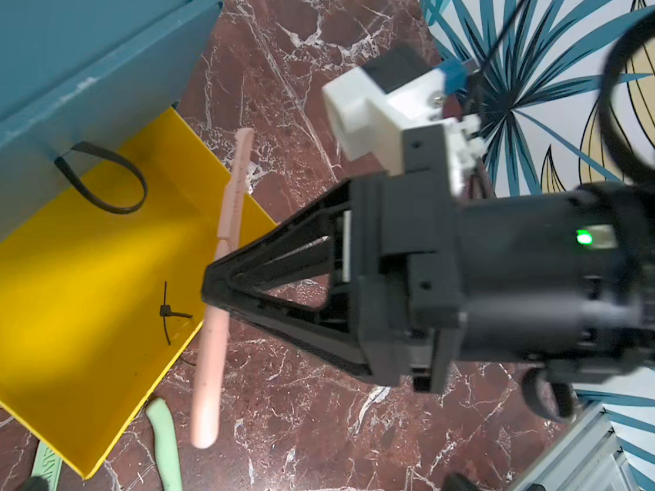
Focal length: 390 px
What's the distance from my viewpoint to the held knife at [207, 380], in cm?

approx. 16.5 centimeters

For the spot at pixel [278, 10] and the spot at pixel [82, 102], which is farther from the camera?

the spot at pixel [278, 10]

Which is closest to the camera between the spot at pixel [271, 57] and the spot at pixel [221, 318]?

the spot at pixel [221, 318]

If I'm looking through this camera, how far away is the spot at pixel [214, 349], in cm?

approx. 17.3 centimeters

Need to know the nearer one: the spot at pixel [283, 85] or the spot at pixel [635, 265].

the spot at pixel [635, 265]

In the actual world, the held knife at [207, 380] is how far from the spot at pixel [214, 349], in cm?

approx. 1.3 centimeters

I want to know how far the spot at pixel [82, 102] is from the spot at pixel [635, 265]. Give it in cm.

approx. 18.5 centimeters

